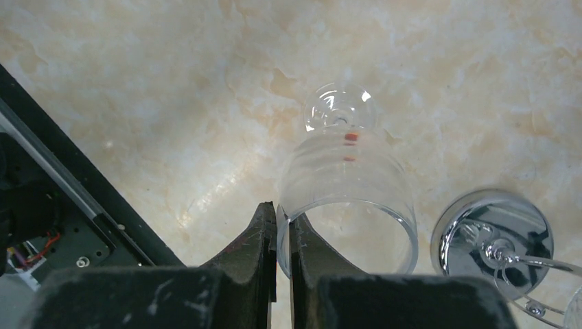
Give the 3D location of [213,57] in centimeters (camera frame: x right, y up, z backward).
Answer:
(-9.3, 12.9, -35.1)

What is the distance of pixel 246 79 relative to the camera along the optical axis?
354 mm

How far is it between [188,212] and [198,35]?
8.45 inches

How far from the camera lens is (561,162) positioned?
0.370m

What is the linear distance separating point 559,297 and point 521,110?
256mm

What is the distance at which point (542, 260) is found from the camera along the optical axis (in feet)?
1.081

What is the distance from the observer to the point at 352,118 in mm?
361

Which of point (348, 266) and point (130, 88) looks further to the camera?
point (130, 88)

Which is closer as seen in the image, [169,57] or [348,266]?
[348,266]

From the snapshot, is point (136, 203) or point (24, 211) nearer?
point (24, 211)

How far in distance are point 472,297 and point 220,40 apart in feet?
1.217

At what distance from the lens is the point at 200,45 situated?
13.74 inches

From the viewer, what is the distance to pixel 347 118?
361mm

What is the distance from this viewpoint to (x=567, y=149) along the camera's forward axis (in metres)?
0.369

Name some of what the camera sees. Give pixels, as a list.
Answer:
- wine glass rack (491, 241)

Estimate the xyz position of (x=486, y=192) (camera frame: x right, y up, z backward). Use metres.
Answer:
(0.244, -0.033, -0.367)

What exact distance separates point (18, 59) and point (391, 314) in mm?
483

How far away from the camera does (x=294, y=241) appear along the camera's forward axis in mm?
95
